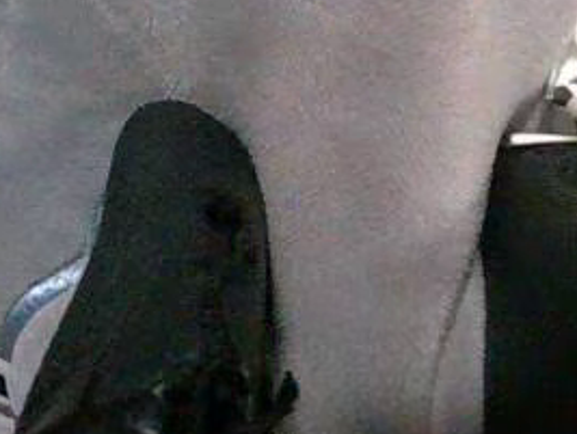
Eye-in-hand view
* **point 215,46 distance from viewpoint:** 9.1 cm
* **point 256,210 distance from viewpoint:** 8.0 cm
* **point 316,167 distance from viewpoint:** 8.4 cm
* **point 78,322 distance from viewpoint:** 6.7 cm
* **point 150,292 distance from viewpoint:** 6.6 cm
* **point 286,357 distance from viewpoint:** 8.5 cm
